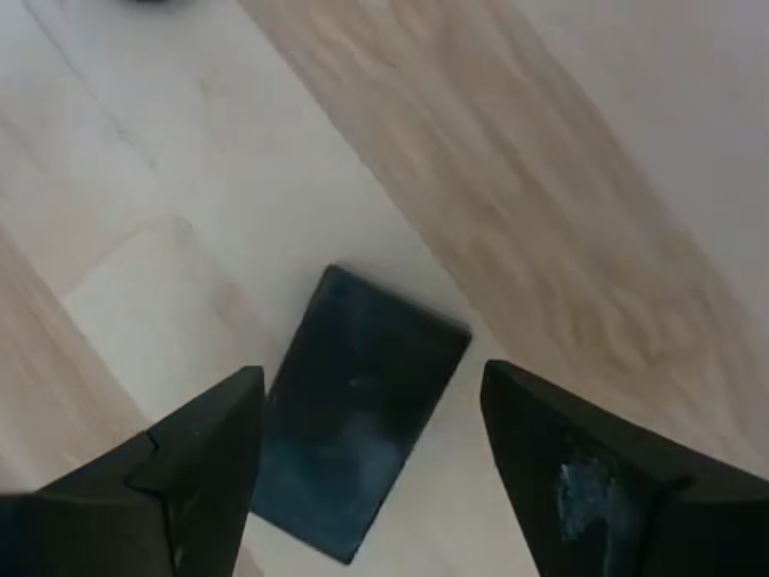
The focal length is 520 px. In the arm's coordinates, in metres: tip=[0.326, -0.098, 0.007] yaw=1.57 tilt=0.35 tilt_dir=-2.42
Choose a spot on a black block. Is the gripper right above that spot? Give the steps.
Black block: pixel (356, 409)
Spot straight below the gripper: (384, 376)
Error right in the image ≈ -0.006 m
Error up in the image ≈ -0.008 m
Image right, in the arm's axes = (cos(yaw), sin(yaw)) = (cos(1.57), sin(1.57)) = (0.001, 1.000)
Image up, in the arm's axes = (-sin(yaw), cos(yaw)) = (-1.000, 0.001)
Move = error right × image right + error up × image up = -0.006 × (0.001, 1.000) + (-0.008) × (-1.000, 0.001) = (0.008, -0.006) m
New position = tip + move = (0.326, -0.098) + (0.008, -0.006) = (0.334, -0.104) m
Length of the move = √(0.008² + (-0.006)²) = 0.010 m
Lined up (within 0.02 m)? 0.010 < 0.02, so yes
